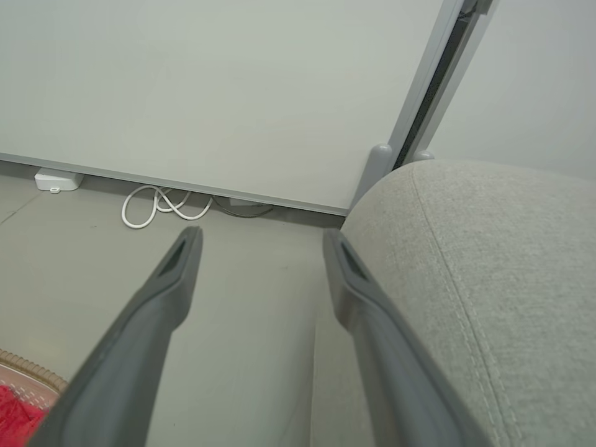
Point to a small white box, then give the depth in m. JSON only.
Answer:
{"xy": [57, 180], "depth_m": 0.656}

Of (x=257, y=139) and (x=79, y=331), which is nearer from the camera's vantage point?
(x=79, y=331)

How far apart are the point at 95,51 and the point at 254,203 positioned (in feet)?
1.426

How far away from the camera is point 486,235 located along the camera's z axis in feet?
0.722

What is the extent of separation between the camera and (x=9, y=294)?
452mm

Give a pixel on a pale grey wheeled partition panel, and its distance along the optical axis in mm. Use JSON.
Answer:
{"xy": [168, 87], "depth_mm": 527}

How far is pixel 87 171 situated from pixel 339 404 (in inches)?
27.35

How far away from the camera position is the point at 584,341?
0.503ft

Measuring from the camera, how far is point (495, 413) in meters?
0.138

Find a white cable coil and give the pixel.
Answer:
(165,205)

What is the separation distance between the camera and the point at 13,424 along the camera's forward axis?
0.890ft

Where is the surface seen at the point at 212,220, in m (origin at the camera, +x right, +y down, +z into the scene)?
(-0.202, -0.006, 0.695)

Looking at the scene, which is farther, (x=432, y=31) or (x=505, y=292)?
(x=432, y=31)

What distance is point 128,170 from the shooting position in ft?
2.084

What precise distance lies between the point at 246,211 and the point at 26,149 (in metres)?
0.515

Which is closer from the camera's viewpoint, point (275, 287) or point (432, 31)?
point (432, 31)

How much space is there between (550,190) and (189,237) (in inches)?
12.20

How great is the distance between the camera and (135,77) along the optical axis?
0.514m

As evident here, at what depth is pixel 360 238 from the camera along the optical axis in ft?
1.031

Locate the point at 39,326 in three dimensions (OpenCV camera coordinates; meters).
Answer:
(-0.406, 0.163, 0.428)
